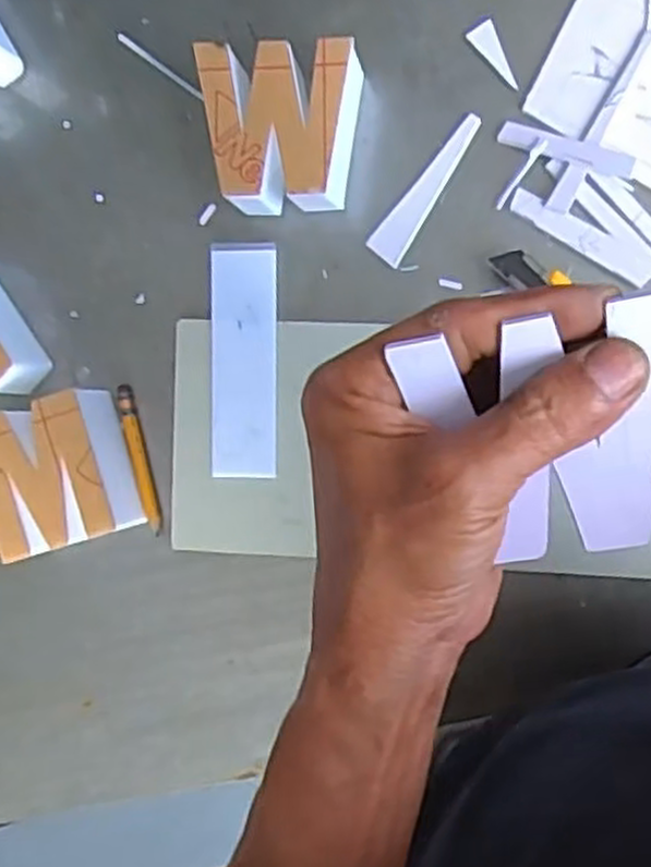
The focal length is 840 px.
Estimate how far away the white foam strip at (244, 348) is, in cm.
49.1
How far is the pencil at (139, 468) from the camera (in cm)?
50.0
